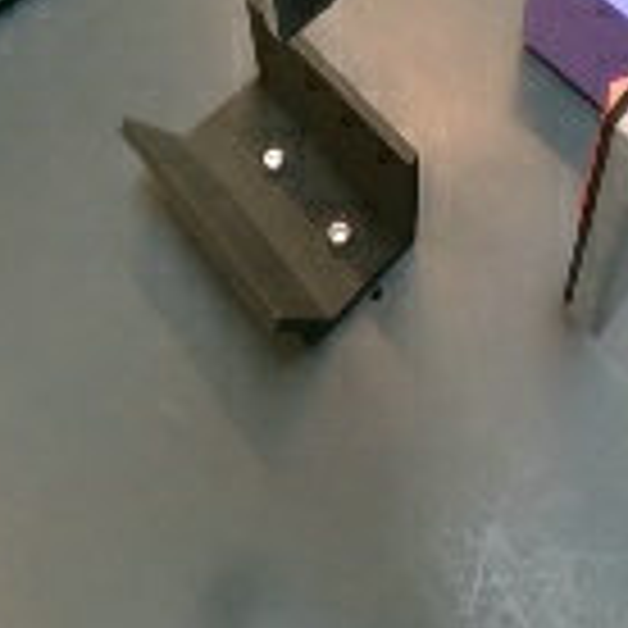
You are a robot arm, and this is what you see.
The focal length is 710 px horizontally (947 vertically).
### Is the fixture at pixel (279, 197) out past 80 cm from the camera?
no

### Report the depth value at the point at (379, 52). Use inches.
It's roughly 16.0 in from the lens.

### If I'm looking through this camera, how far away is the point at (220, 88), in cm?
I'd say 40.8 cm.

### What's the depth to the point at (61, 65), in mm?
About 428 mm.

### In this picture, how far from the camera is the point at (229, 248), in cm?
That's 31.9 cm.

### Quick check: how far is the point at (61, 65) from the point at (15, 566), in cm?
They're about 22.2 cm apart.

